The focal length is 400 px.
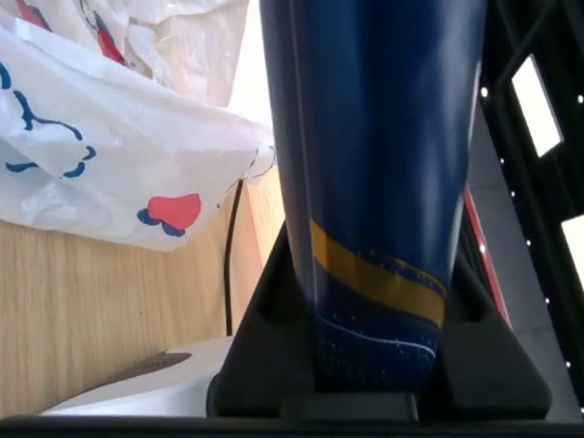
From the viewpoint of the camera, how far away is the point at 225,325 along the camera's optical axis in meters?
0.343

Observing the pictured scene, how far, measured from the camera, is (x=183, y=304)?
274 millimetres

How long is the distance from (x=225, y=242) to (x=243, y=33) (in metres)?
0.195

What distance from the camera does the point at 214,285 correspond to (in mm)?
342

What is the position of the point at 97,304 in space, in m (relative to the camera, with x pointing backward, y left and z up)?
(-0.186, 0.086, -0.038)

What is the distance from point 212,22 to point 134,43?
6.3 centimetres

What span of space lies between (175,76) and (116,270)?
15.1 cm

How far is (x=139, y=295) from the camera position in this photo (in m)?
0.222

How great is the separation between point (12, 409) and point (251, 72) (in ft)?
0.708

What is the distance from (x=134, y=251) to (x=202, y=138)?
0.276 feet

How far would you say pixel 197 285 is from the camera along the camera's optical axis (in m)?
0.306

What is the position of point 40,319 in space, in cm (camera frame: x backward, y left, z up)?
(-15.4, 9.1, -3.7)

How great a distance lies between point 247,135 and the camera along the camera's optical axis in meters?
0.212

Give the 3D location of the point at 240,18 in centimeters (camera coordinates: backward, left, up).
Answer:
(-28.9, 3.6, 14.3)

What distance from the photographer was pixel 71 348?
0.537 ft

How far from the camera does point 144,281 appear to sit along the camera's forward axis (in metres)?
0.231

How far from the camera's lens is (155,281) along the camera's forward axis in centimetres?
24.4
